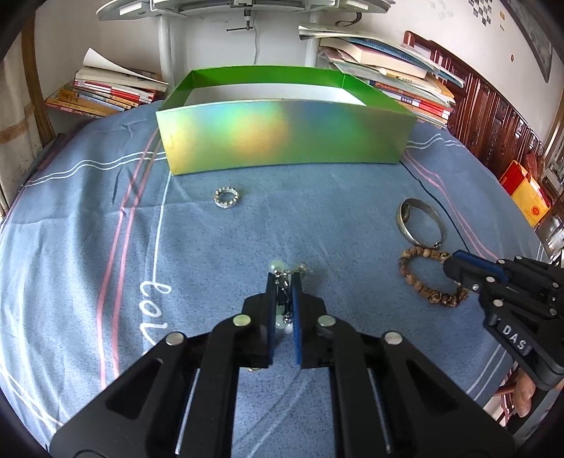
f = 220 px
**Question:** Can you measure the point at [368, 123] to the point at [279, 106]?
A. 2.7 centimeters B. 9.6 centimeters C. 1.4 centimeters D. 5.1 centimeters
**Answer:** B. 9.6 centimeters

**Question:** What distance is the point at [400, 140] from the camera at?
A. 5.5 centimeters B. 11.0 centimeters C. 21.9 centimeters
**Answer:** C. 21.9 centimeters

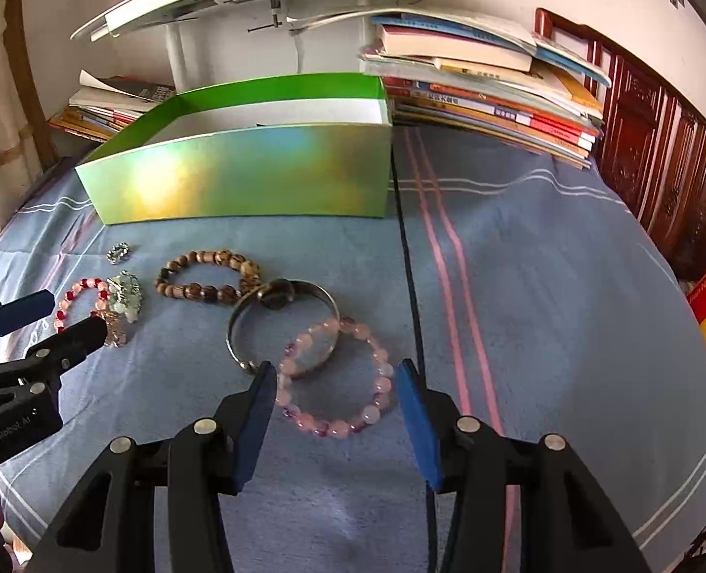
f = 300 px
**Question:** Can you measure the point at [492, 400] to the point at [375, 260]?
A. 10.9 centimeters B. 23.0 centimeters
**Answer:** A. 10.9 centimeters

**Question:** What distance is the point at [244, 251] from the camera at?
A. 19.9 centimeters B. 11.7 centimeters
**Answer:** A. 19.9 centimeters

